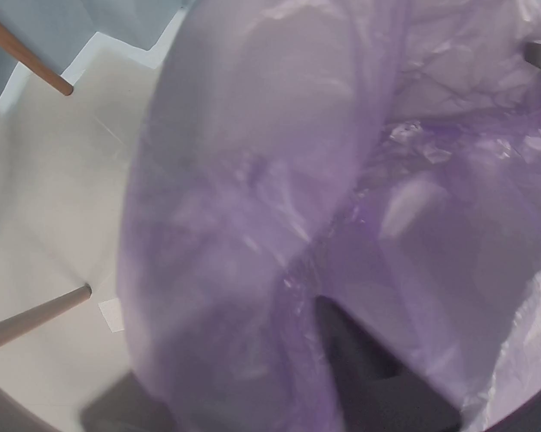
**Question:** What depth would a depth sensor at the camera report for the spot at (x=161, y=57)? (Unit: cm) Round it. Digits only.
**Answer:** 38

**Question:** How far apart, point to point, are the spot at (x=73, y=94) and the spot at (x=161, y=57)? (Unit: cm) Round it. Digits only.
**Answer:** 21

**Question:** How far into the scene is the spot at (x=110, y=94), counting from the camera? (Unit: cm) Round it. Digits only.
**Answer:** 35

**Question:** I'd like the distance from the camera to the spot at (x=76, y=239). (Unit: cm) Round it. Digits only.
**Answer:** 35

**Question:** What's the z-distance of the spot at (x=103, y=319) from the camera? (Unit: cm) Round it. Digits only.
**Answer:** 37

